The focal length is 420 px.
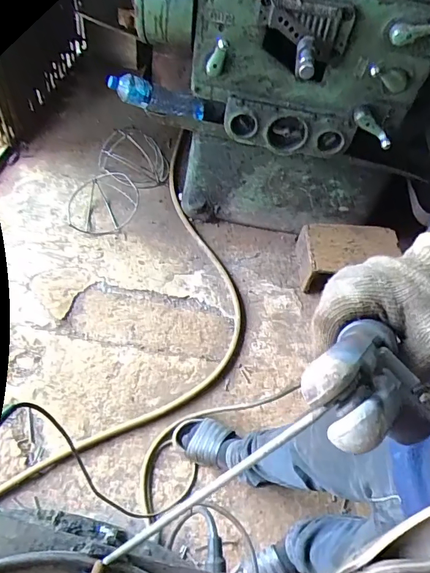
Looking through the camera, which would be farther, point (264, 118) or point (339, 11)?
point (264, 118)

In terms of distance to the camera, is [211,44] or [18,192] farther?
[18,192]

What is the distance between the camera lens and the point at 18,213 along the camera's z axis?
4.644 ft

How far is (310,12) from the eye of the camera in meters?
0.872

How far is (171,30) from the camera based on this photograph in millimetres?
948

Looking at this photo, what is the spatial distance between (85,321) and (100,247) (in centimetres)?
27.8

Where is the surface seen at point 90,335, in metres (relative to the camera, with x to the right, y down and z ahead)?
(-0.363, 0.144, 1.221)

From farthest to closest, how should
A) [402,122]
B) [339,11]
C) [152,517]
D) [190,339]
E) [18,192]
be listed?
[18,192]
[190,339]
[402,122]
[152,517]
[339,11]

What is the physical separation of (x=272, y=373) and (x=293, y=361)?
77 millimetres

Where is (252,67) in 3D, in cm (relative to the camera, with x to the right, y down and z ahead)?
(9.0, -52.3, 100.2)

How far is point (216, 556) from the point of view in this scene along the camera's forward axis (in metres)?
0.627

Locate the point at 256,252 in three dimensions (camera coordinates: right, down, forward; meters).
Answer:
(0.146, -0.118, 1.457)

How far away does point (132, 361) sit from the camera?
1.191 meters

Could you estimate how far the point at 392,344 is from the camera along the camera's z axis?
0.264 meters

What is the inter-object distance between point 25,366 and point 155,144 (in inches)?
36.26

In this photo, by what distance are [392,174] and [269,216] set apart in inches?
16.36

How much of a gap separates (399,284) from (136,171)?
1.415m

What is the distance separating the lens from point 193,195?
1448 mm

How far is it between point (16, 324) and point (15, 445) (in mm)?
339

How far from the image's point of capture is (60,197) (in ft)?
4.880

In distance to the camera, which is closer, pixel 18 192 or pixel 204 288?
pixel 204 288

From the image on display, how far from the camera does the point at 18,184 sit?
1.513m

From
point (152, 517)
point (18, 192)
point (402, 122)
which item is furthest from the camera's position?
point (18, 192)
